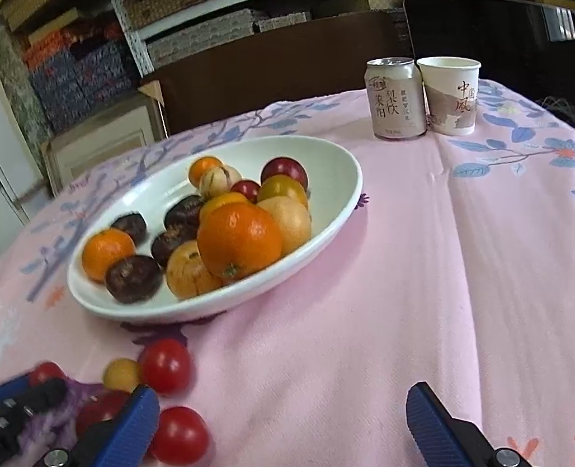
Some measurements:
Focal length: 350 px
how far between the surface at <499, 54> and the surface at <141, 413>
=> Looks like 46.5 in.
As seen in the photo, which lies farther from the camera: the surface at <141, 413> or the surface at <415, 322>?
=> The surface at <415, 322> is further away.
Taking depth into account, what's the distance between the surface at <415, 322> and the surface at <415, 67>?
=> I get 11.5 in.
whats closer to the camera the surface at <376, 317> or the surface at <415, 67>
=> The surface at <376, 317> is nearer.
